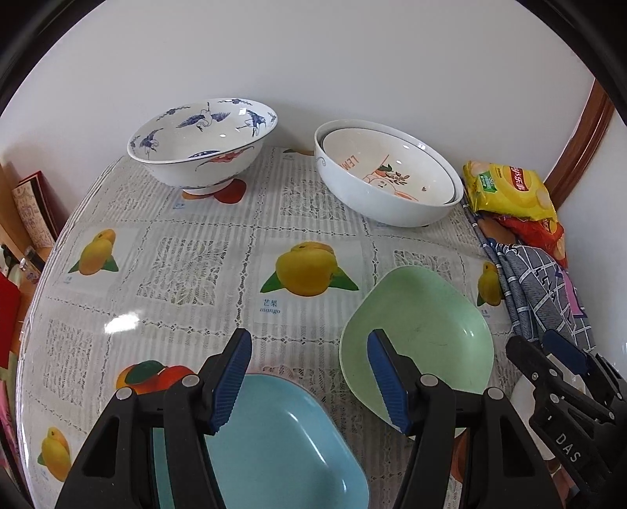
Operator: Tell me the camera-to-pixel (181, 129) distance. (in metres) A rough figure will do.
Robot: About 0.26 m from the camera.
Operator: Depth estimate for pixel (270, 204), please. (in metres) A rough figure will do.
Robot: 0.27 m.
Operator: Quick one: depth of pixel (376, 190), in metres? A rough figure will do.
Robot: Looks like 0.21 m.
